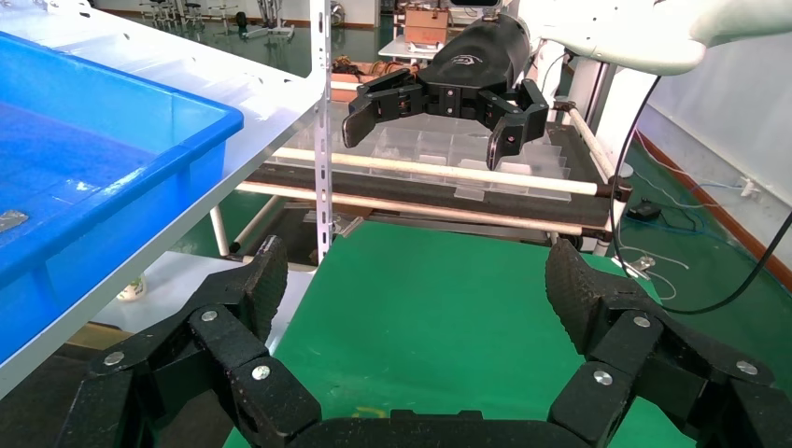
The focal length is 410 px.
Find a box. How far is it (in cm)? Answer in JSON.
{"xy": [424, 22], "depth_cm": 308.3}
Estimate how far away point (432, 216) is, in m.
1.05
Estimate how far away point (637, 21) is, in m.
0.49
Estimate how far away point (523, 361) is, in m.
0.57
